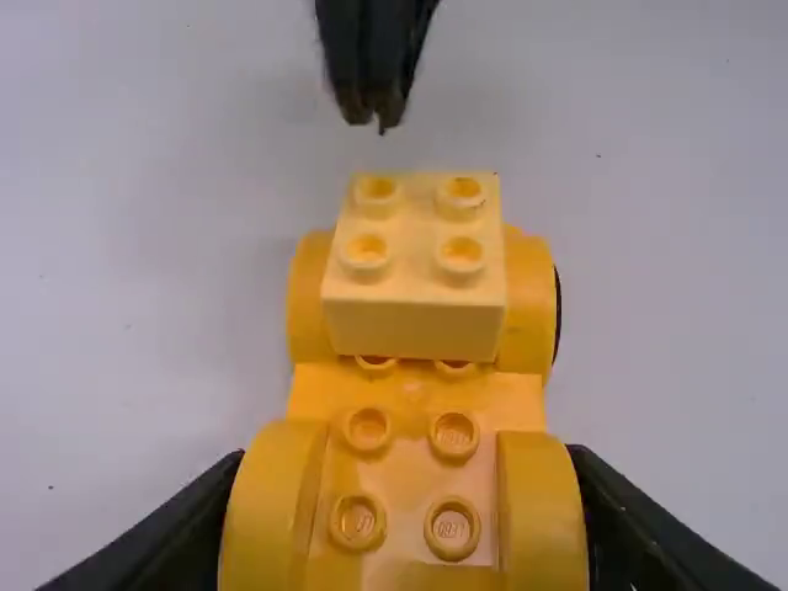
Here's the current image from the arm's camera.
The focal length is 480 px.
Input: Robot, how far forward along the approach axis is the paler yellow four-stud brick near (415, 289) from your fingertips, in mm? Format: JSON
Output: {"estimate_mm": 7}
